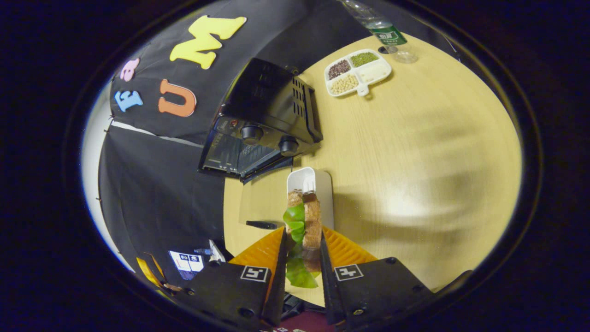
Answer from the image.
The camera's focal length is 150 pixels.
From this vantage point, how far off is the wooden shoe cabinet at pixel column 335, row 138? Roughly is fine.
I can't answer that: there isn't a wooden shoe cabinet in the photo.
